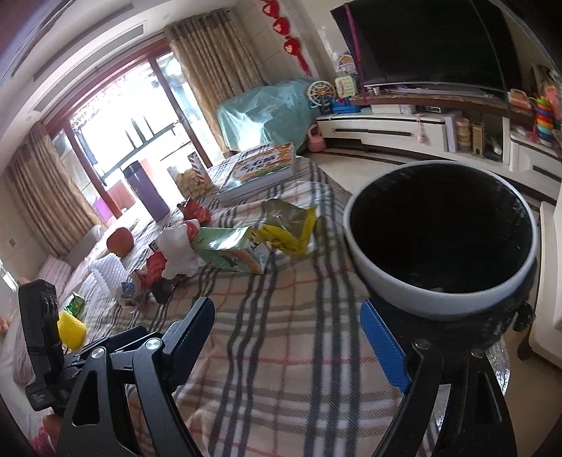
<question>Need the closer of the black liner located at (439, 234) and the surface at (375, 269) to the camera.</question>
<answer>surface at (375, 269)</answer>
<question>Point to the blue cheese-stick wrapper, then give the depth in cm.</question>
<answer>no blue cheese-stick wrapper in this image</answer>
<question>Point to a purple bottle.</question>
<answer>(146, 193)</answer>
<question>Find a green carton and give the pixel.</question>
<answer>(232, 250)</answer>
